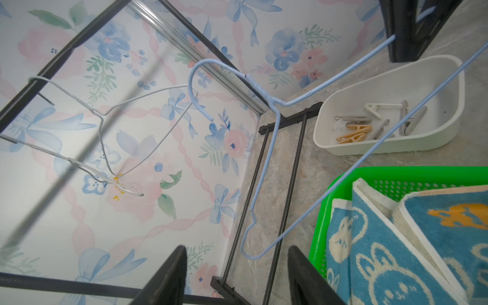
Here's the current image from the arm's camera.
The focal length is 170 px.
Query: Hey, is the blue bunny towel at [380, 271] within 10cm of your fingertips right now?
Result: no
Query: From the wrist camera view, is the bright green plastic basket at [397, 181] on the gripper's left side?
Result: no
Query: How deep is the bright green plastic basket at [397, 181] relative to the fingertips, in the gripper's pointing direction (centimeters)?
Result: 14.7
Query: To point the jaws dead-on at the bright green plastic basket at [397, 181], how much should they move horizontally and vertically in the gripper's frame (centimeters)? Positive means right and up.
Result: 23.2, -5.9
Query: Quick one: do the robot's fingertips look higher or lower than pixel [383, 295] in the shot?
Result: higher
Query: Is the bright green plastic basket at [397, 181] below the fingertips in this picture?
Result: no
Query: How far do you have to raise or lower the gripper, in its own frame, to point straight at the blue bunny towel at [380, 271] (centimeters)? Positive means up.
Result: -9.9
